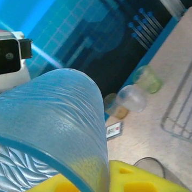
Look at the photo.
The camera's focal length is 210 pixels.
Q: what depth is the pale green cup at <148, 78> at
Report lengths in cm. Return JSON.
A: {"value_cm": 67.6}
Q: Is the blue cup at <37, 118> at less than 10 cm from the camera? Return JSON.
A: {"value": true}
Q: Looking at this photo, what's the depth of the spot at pixel <98, 166> in cm? Return JSON.
A: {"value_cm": 7.7}
Q: Need to know if the spot at pixel <55, 125> is further from the camera than the spot at pixel <164, 86>. Return JSON.
A: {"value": false}
Q: Need to know the nearer one: the spot at pixel <108, 4> or the spot at pixel <14, 36>. Return JSON.
A: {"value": "spot at pixel <14, 36>"}
